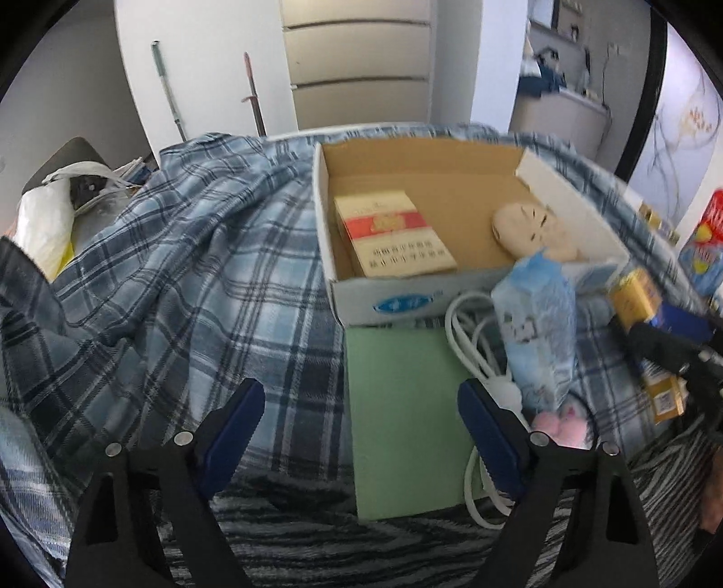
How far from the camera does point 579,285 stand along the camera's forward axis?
6.27 inches

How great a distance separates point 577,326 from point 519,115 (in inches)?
58.22

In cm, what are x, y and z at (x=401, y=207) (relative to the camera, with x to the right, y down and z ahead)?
(2.9, -7.0, 18.9)

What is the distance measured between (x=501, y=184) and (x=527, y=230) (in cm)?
10.4

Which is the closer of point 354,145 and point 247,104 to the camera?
point 354,145

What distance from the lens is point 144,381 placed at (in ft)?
0.42

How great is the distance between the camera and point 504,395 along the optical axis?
4.39 inches

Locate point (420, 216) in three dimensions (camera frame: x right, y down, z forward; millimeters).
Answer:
(41, -61, 184)

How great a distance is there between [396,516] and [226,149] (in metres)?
0.42

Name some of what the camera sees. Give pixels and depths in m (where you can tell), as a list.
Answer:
- red pack (389, 231): 0.172 m
- plaid shirt (181, 253): 0.181 m
- white cable (470, 344)
- blue tissue packet (538, 330): 0.102 m
- green sheet (402, 416): 0.117 m
- box (326, 217): 0.162 m

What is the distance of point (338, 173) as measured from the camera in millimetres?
258

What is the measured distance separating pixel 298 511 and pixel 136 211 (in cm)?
28.7

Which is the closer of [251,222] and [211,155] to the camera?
[251,222]

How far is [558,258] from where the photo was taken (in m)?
0.17

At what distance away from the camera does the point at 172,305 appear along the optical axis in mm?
162

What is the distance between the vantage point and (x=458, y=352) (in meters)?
0.13

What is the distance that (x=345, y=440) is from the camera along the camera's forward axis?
0.13 m

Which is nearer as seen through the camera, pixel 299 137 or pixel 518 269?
pixel 518 269
